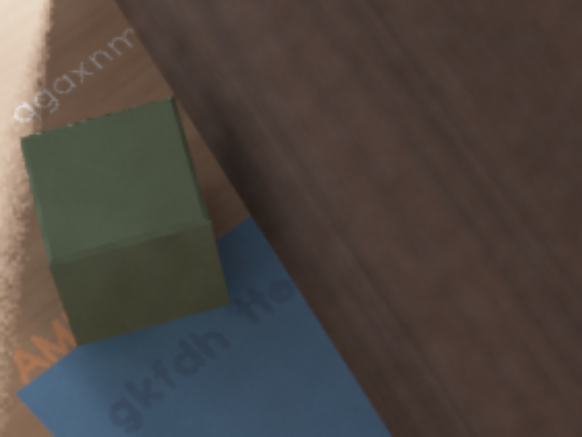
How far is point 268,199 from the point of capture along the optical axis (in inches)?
25.66

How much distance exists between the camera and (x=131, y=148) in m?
0.651

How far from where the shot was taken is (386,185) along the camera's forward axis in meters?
0.514

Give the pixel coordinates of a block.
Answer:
[125, 220]

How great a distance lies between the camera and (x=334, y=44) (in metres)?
0.499
